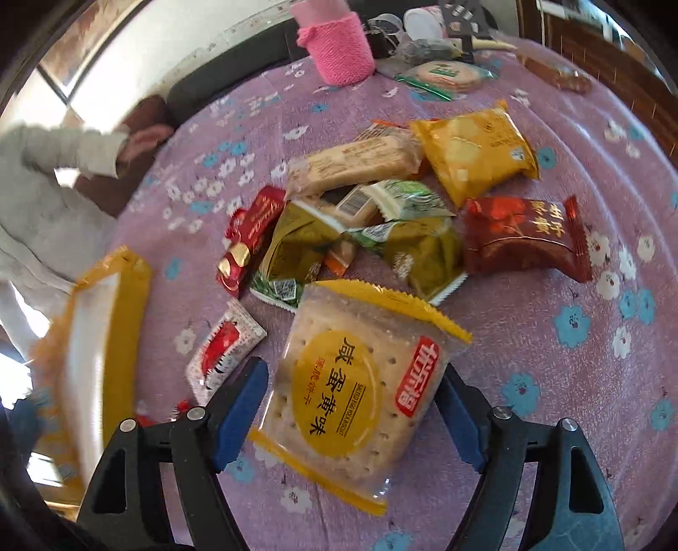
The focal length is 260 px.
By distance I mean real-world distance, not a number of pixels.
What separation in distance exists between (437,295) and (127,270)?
0.899ft

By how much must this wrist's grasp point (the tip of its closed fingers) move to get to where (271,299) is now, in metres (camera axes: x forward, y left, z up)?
(0.028, 0.047, 0.032)

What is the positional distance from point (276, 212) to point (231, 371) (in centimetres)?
10.8

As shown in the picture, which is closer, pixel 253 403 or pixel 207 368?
pixel 253 403

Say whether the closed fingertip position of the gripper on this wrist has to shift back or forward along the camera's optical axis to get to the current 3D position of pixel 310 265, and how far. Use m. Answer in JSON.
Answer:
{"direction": "forward", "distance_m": 0.021}

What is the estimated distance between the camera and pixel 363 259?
155 mm

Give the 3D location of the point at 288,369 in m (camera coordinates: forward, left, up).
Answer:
(0.108, 0.025, -0.034)

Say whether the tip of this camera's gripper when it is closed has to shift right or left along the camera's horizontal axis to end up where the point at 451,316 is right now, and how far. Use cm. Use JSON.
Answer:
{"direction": "right", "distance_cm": 5.3}

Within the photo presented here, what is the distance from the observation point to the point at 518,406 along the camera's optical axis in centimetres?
9.7

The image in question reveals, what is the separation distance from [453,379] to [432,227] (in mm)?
67

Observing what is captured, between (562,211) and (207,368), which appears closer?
(562,211)

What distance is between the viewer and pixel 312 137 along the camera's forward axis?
0.726 feet

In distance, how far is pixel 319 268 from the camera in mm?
156

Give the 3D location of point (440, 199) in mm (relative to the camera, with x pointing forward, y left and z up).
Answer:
(140, -55, 54)

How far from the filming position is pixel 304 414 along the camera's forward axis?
0.10 m

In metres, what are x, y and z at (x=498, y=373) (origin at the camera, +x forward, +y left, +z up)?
(0.107, -0.075, -0.040)

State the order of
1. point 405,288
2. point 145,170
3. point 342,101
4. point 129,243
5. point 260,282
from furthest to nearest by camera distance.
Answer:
point 145,170
point 129,243
point 342,101
point 260,282
point 405,288

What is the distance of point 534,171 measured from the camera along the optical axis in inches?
4.96

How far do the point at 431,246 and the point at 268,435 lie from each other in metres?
0.12

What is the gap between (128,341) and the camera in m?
0.18

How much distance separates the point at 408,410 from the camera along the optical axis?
8.4 cm

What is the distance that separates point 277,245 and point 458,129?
130mm

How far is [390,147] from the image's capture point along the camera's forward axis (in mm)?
147

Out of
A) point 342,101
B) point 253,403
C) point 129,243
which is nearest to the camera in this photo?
point 253,403

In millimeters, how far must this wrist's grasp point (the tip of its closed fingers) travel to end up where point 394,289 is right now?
47

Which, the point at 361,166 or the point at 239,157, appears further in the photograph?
the point at 239,157

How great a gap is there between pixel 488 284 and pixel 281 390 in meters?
0.12
